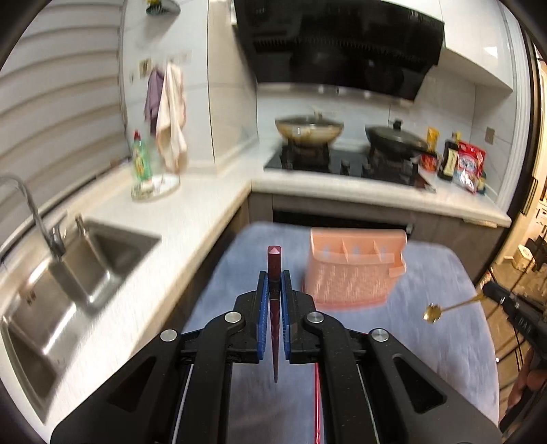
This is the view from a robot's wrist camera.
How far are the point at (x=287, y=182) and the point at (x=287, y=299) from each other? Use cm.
~66.3 centimetres
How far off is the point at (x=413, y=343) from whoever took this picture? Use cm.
~29.1 centimetres
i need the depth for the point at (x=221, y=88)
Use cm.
~67.8 centimetres
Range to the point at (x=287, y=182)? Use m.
~0.732 metres
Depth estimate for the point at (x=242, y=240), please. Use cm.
~55.5 centimetres
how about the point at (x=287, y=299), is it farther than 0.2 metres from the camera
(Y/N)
N
